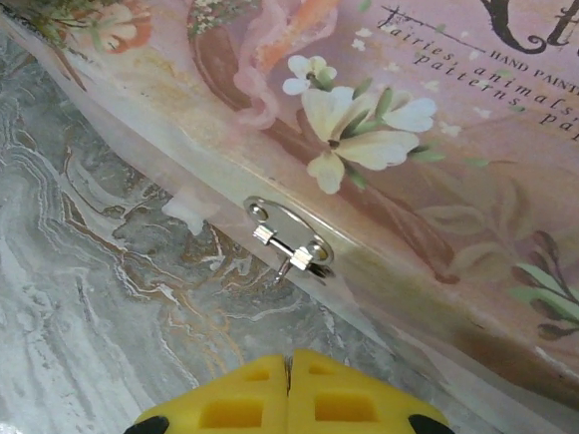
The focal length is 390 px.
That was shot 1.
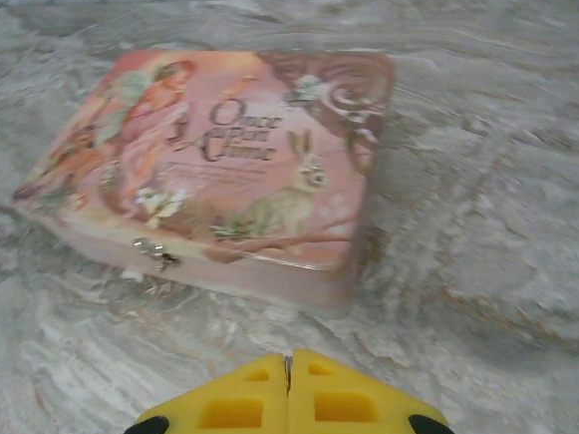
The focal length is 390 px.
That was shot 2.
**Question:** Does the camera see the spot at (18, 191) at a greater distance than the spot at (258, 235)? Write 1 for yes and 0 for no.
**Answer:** 1

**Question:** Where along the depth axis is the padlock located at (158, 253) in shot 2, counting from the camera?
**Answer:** 24.3 cm.

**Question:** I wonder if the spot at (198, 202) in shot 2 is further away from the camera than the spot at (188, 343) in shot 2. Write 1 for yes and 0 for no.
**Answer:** 0

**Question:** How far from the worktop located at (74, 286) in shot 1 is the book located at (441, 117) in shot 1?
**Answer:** About 15.2 cm apart.

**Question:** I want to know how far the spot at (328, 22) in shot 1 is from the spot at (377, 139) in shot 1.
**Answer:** About 3.5 cm.

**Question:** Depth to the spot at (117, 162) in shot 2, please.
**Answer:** Its depth is about 27.6 cm.

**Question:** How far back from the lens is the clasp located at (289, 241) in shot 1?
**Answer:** I'd say 9.7 cm.

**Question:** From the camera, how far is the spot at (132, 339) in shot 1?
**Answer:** It's roughly 15.0 cm from the lens.

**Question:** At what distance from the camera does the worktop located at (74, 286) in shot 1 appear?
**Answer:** I'd say 15.9 cm.

